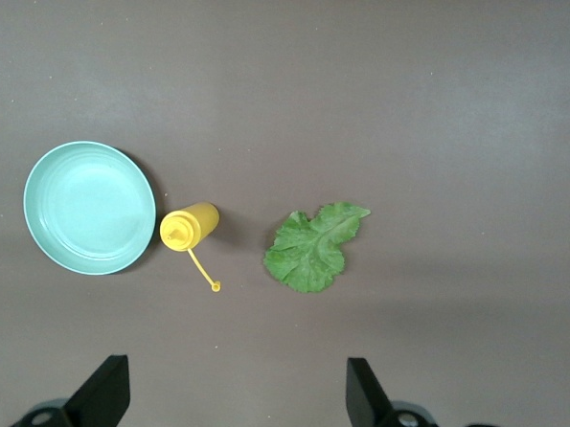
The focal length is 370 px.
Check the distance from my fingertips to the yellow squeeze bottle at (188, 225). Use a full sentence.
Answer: The yellow squeeze bottle at (188, 225) is located 269 mm from the end effector's fingertips.
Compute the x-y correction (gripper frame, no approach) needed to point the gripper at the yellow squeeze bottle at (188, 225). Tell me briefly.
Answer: Go 73 mm to the left and 37 mm up.
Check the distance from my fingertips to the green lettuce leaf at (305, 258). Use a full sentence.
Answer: The green lettuce leaf at (305, 258) is located 400 mm from the end effector's fingertips.
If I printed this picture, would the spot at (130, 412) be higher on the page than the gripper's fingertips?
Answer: No.
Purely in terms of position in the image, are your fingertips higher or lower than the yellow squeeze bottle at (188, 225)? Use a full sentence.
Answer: In the image, the fingertips appear lower than the yellow squeeze bottle at (188, 225).
